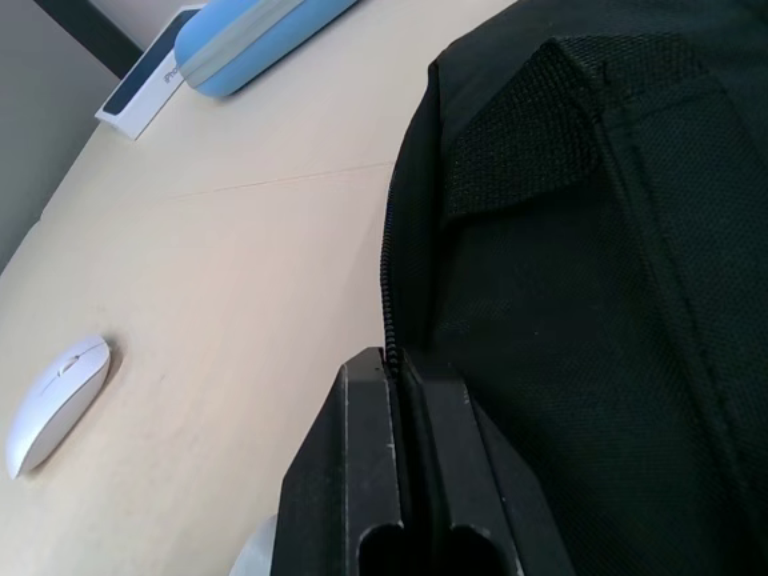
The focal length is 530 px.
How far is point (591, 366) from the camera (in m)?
0.091
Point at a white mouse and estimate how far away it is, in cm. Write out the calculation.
Pixel: (62, 394)
Opposite edges: (8, 464), (103, 339)
Apparent size = √((103 − 8)² + (464 − 339)²) = 157 px
Real size ≈ 9.5 cm
Depth = focal length × real size ÷ apparent size = 530 × 9.5 ÷ 157 = 32.1 cm
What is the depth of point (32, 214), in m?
0.677
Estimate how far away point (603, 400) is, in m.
0.087
